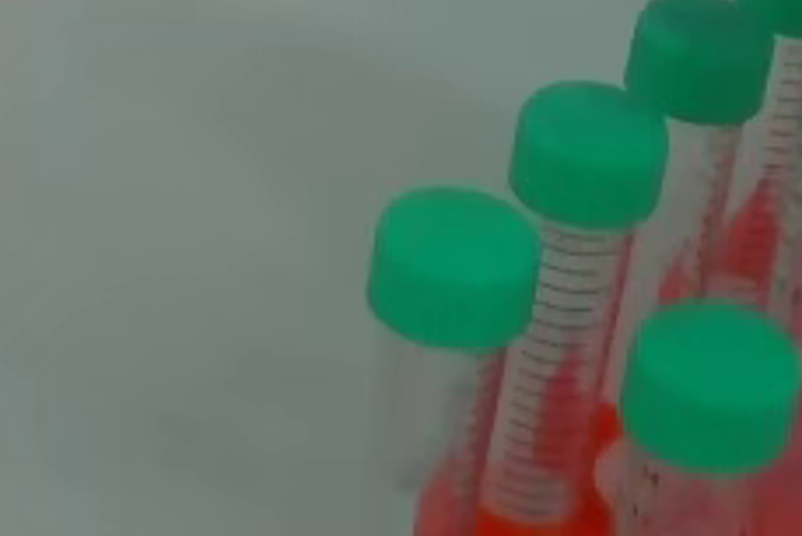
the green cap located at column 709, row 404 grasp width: 0.019 meters.
